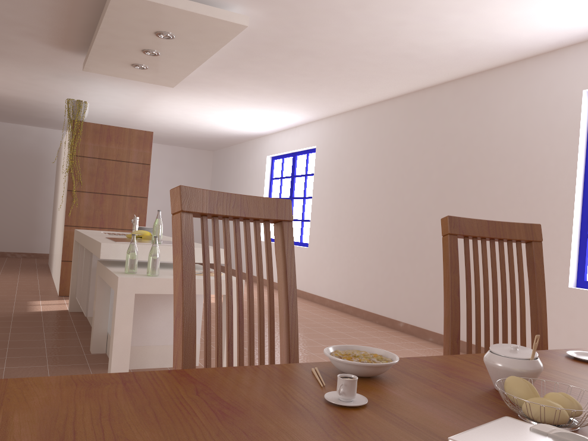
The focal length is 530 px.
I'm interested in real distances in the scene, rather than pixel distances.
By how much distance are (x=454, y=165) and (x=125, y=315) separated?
3.33 metres

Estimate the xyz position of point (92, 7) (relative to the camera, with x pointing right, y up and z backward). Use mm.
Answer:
(-1495, 1581, -3916)

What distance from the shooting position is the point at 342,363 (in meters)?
0.91

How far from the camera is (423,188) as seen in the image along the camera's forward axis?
530 centimetres

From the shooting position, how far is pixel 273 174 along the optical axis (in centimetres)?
891

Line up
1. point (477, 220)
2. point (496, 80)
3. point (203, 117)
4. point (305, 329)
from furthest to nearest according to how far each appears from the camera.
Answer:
1. point (203, 117)
2. point (305, 329)
3. point (496, 80)
4. point (477, 220)

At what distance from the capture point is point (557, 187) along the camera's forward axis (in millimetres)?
3946

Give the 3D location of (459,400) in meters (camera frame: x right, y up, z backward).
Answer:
(0.26, -0.29, -0.84)

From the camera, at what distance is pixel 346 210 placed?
257 inches

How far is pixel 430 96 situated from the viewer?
17.4ft

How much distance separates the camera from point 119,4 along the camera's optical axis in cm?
347

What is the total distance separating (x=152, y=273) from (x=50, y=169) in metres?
8.22

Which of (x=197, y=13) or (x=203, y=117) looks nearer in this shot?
(x=197, y=13)

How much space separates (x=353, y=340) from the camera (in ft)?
15.7

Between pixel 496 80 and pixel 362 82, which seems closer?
pixel 496 80

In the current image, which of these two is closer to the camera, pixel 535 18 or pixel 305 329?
pixel 535 18

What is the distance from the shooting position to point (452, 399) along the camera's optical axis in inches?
33.2

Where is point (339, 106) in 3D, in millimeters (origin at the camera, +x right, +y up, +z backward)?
(560, 1393, -6453)

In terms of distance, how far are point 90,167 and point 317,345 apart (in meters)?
3.42

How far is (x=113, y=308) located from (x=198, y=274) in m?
0.55

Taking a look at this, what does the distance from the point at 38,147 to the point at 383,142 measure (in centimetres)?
718

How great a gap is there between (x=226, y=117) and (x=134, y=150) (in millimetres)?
1828

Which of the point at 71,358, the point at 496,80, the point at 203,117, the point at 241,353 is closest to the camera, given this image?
the point at 241,353
